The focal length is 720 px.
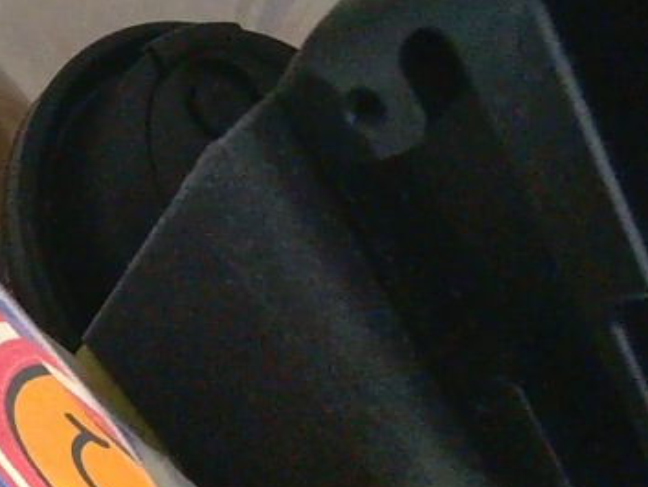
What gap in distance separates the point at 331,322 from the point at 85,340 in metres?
0.032

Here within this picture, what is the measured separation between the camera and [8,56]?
0.950 feet

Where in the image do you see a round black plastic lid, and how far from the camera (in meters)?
(127,120), 0.114 meters

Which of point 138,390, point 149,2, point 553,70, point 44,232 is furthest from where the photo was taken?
point 149,2

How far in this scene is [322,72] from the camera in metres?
0.047

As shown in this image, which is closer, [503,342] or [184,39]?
[503,342]

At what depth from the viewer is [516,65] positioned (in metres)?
0.041

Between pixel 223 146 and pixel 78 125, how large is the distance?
7.9cm

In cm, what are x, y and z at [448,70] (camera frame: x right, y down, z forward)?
(0.7, -1.0, 4.4)

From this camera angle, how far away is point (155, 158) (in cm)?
11.3

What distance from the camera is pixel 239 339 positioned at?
2.21 inches

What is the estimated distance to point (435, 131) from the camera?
1.82 inches

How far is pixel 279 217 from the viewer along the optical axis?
0.162 ft

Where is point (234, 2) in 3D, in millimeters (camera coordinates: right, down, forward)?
(-41, -106, 331)

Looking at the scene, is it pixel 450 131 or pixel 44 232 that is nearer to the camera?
pixel 450 131

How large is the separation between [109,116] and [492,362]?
0.274ft

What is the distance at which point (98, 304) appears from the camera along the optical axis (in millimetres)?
107
